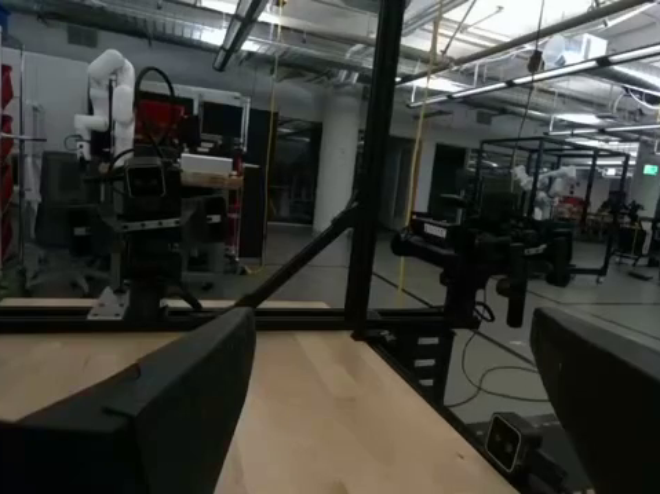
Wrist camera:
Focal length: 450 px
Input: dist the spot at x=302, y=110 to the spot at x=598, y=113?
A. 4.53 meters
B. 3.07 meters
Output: B.
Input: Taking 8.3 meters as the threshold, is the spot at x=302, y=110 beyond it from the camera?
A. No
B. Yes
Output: A.
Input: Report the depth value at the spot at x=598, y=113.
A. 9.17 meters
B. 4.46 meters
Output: B.
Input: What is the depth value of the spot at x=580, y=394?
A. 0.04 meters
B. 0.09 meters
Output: B.
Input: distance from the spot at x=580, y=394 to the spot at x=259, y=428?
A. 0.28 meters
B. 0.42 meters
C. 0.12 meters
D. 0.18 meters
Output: B.
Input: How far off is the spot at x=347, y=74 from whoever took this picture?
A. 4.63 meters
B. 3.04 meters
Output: A.
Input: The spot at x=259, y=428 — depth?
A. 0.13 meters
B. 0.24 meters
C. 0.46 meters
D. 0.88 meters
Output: C.
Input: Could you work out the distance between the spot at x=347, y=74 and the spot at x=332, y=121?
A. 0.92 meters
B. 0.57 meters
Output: B.
